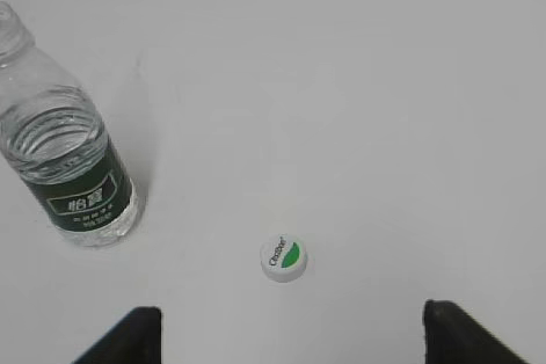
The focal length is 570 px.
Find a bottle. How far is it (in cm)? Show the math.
Location: (57, 147)
Opposite edges: (1, 152), (87, 95)
Size in the image = √((87 − 1)² + (152 − 95)²) = 103 px
True size ≈ 5.6 cm
Distance = focal length × true size ÷ size in the image = 570 × 5.6 ÷ 103 = 31.0 cm
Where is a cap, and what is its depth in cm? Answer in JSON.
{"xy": [285, 259], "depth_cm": 37.1}
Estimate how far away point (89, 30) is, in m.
0.521
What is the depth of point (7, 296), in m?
0.377
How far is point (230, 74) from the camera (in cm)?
48.8
